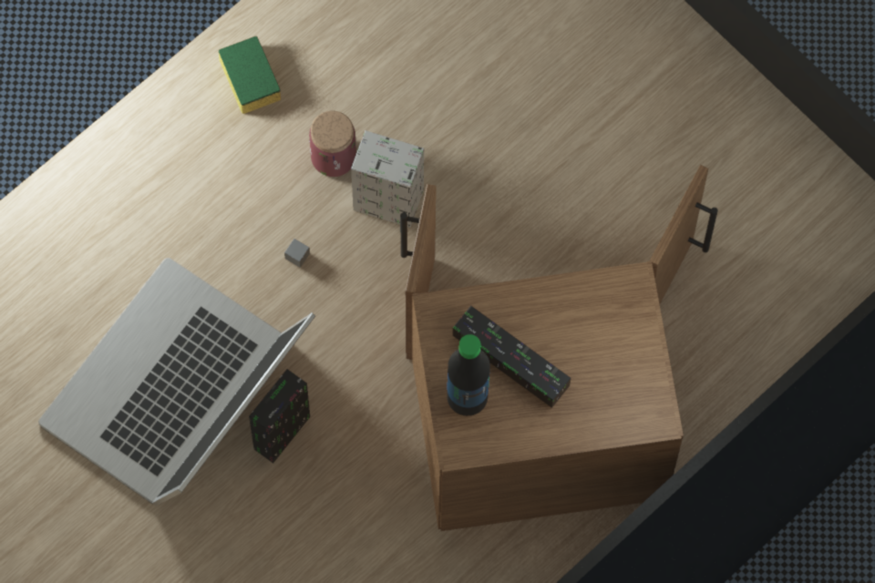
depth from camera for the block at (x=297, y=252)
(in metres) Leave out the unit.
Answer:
5.30
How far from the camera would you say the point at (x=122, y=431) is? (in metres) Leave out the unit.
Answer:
5.22
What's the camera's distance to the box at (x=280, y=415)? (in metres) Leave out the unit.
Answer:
5.06
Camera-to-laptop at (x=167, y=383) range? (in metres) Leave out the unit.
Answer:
5.24
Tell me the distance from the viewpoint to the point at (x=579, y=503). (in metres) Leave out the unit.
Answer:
5.14
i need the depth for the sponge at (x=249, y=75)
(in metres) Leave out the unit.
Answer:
5.39
